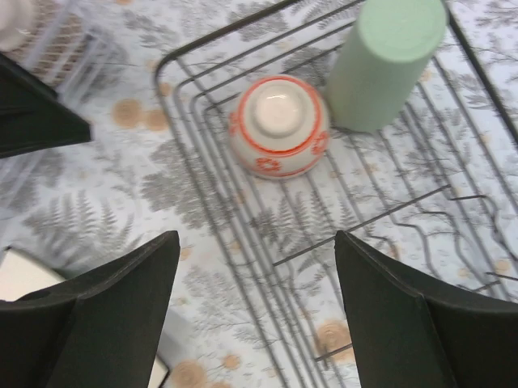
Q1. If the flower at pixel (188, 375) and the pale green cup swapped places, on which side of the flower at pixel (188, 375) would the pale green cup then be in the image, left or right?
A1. Left.

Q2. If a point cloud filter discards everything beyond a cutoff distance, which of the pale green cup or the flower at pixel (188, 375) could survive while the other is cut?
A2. The pale green cup.

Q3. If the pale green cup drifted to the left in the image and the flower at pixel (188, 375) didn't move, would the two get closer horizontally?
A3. Yes.

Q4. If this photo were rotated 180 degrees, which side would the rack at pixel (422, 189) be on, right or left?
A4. Left.

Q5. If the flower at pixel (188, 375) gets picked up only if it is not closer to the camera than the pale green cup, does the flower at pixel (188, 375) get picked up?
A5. Yes.

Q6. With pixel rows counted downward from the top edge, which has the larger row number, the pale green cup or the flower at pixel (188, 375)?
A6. The flower.

